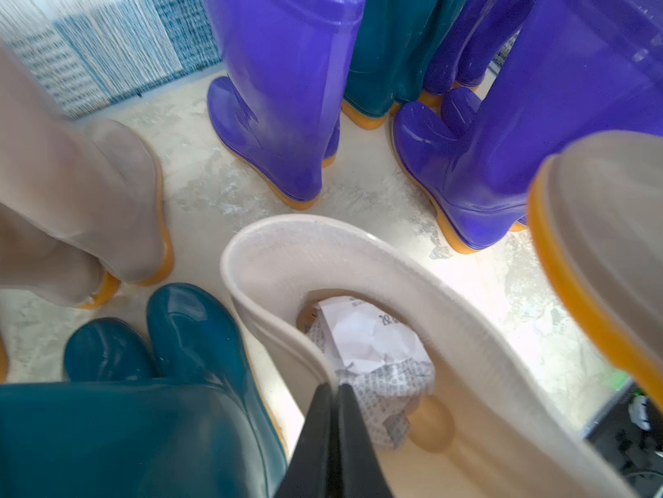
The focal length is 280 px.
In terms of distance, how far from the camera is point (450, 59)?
1.337 ft

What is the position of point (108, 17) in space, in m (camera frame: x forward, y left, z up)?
(0.384, 0.308, 0.301)

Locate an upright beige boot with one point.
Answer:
(448, 302)

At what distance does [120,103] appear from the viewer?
0.461 metres

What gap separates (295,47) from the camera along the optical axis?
7.36 inches

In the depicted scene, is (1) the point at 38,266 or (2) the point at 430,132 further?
(2) the point at 430,132

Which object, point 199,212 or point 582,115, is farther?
point 199,212

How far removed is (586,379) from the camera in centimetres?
35.2

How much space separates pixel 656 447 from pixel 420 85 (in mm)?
517

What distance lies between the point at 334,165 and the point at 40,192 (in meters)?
0.330

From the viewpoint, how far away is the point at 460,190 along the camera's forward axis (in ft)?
1.114

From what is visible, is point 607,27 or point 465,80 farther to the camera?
point 465,80

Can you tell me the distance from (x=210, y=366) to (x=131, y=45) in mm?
460

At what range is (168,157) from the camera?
1.394 feet

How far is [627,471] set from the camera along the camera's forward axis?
1.026 feet

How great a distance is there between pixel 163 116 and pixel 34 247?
0.276 m

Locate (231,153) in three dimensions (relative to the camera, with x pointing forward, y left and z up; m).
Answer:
(0.432, 0.155, 0.138)

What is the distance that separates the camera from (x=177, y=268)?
37.0 centimetres
